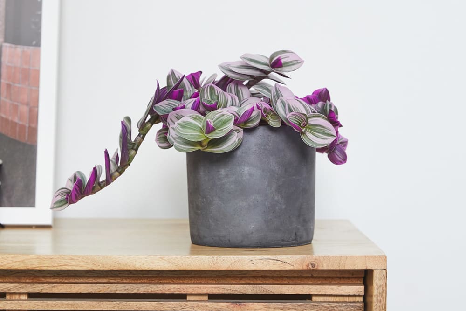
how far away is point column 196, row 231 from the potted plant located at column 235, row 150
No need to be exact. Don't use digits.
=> eleven centimetres
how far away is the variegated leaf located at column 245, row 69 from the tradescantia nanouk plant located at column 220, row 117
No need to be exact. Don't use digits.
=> eight centimetres
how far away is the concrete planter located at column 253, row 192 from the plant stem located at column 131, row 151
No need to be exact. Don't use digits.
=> fifteen centimetres
